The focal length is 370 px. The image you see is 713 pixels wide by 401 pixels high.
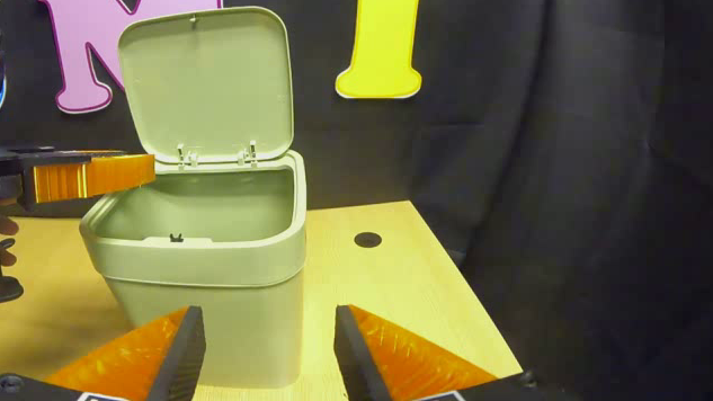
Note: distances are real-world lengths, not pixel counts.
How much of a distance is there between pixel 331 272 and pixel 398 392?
0.53 metres

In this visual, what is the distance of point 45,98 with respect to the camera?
444 mm

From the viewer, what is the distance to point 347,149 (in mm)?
666

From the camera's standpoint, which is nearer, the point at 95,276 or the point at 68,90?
the point at 68,90

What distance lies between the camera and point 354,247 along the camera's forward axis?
673 mm

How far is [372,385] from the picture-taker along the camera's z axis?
0.10 meters

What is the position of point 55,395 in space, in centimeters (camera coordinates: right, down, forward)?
(-6.9, 6.2, 5.5)

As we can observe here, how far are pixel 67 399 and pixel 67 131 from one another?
67.0cm

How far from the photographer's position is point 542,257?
0.68 metres

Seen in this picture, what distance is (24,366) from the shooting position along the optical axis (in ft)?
0.99

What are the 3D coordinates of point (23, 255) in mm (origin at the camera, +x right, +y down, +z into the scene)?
(-687, 165, 520)

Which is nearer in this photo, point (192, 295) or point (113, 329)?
point (192, 295)

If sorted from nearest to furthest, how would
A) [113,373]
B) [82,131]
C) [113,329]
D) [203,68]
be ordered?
[113,373] < [203,68] < [113,329] < [82,131]

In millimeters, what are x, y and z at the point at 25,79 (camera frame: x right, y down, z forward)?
(-577, -234, 405)

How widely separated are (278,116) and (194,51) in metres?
0.12

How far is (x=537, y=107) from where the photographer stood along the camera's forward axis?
0.63m

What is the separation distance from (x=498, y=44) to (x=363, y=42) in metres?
0.26

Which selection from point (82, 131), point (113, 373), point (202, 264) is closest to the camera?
point (113, 373)

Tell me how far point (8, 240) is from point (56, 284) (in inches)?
10.88

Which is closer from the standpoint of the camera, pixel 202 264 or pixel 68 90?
pixel 202 264

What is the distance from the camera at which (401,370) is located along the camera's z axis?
105 millimetres

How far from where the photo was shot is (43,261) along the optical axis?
52.1cm

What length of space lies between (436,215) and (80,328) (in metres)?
0.75
